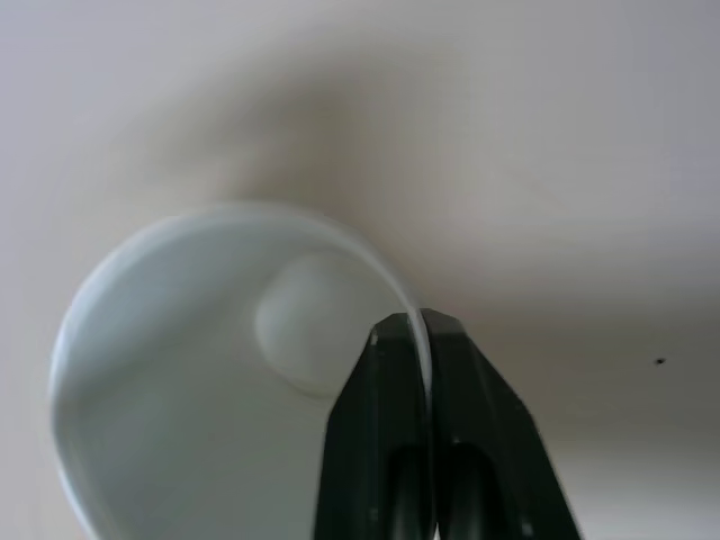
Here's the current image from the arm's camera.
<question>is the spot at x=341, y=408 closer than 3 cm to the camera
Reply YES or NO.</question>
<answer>NO</answer>
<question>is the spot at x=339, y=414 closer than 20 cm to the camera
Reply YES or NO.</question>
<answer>YES</answer>
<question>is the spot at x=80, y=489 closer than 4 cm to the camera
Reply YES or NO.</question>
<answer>NO</answer>
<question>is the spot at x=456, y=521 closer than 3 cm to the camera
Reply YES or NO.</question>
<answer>NO</answer>
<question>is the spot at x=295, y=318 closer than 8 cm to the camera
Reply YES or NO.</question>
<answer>NO</answer>
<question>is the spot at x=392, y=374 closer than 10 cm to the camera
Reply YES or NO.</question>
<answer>YES</answer>
